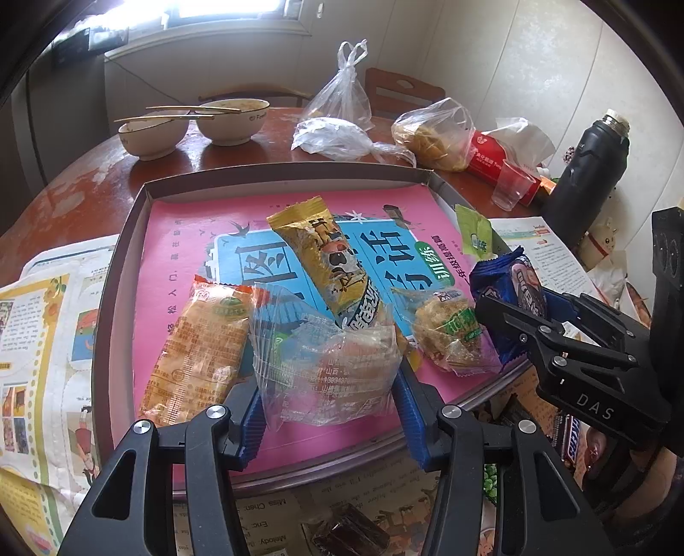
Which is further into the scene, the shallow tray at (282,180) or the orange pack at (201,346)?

the shallow tray

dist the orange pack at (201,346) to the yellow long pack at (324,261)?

75 mm

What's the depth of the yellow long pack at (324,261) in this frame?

138 mm

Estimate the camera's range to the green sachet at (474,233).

176 mm

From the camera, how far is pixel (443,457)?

61 mm

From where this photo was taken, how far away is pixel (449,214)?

255 mm

